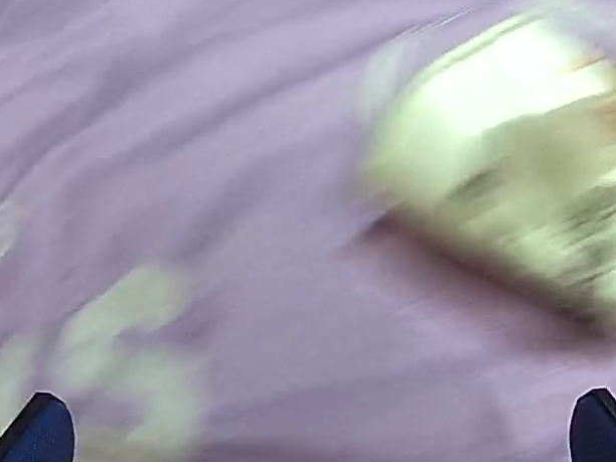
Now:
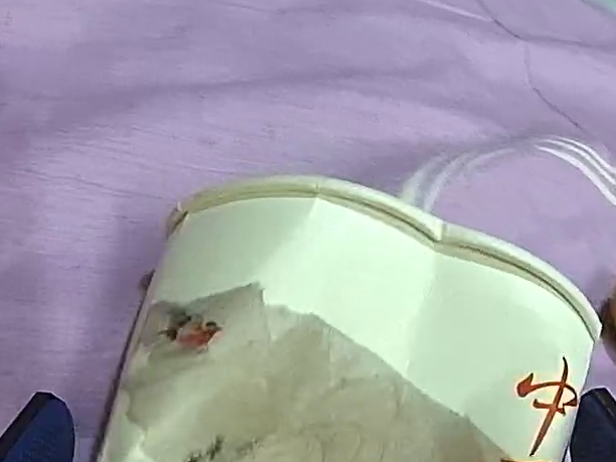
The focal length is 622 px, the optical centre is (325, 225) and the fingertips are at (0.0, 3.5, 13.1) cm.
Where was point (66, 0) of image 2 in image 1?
[156, 3]
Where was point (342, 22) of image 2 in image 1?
out of view
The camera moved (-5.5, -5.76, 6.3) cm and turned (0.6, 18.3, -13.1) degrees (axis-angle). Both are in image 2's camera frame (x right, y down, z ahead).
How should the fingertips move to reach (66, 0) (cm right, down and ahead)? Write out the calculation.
Match in image 1: (156, 3)
Lens distortion: too large to triangulate
Depth by eye ≈ 20.2 cm
Right of the camera ≈ -9.4 cm
Down from the camera ≈ -8.2 cm
From the fingertips = (right, down, depth) − fingertips = (-9.4, -8.2, 20.2) − (0.0, 3.5, 13.1) = (-9.4, -11.7, 7.1) cm
Between the fingers? no
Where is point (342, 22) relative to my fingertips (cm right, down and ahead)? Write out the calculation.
Match in image 1: out of view, so can't triangulate
Depth by eye ≈ 25.1 cm
Right of the camera ≈ 0.7 cm
Down from the camera ≈ -8.5 cm
From the fingertips = (right, down, depth) − fingertips = (0.7, -8.5, 25.1) − (0.0, 3.5, 13.1) = (0.7, -12.0, 12.0) cm
Between the fingers? no
